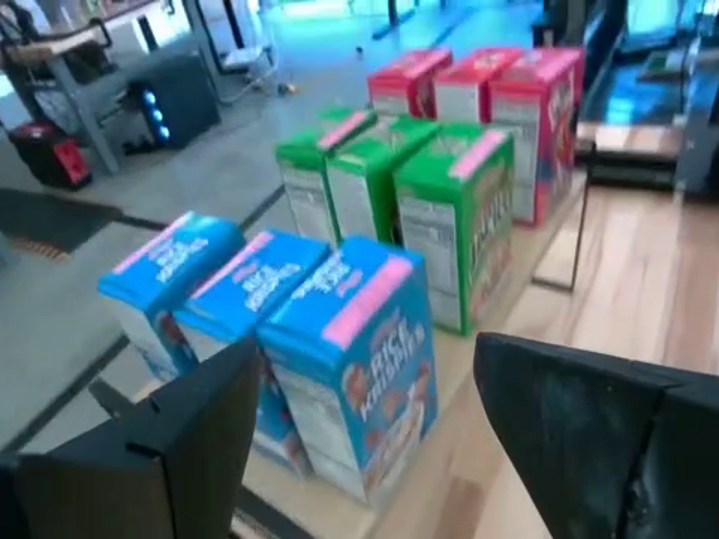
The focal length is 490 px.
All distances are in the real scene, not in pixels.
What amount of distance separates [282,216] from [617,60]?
2074 mm

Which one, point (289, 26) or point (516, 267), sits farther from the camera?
point (289, 26)

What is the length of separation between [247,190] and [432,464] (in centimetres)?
232.0

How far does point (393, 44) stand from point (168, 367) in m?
4.114

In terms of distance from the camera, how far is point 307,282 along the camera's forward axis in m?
0.217

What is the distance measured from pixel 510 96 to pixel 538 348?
31.3 cm

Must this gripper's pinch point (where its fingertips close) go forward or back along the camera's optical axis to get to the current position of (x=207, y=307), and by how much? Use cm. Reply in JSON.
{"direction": "forward", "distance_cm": 10.5}

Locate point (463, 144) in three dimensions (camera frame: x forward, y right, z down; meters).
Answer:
(0.295, 0.061, -0.074)

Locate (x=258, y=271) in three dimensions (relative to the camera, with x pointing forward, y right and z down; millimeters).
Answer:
(230, -49, 1)

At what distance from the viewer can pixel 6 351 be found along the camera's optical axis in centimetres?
193.5

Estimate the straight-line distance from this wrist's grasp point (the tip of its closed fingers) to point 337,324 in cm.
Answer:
8.6

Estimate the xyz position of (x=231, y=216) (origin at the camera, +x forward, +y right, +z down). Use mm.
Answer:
(2395, -645, -266)

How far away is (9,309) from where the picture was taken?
7.110 ft

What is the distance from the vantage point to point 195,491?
0.066 m

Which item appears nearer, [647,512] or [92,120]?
[647,512]

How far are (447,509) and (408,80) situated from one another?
1.146ft

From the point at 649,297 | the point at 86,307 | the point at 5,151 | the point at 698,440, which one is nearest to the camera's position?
the point at 698,440

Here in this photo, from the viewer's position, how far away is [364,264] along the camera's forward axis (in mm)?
221

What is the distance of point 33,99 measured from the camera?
124.75 inches

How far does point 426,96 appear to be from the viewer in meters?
0.408

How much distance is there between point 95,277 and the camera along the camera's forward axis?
2249 mm

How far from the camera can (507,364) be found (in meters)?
0.092

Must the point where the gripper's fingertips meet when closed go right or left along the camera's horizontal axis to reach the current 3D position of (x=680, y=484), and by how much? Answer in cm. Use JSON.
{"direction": "right", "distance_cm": 3.4}

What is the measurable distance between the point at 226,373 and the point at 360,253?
149mm

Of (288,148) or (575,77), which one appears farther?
(575,77)

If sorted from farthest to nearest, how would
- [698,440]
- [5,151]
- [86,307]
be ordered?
[5,151], [86,307], [698,440]

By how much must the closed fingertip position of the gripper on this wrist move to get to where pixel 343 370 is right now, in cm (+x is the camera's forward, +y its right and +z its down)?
(8.1, -0.7, 2.0)
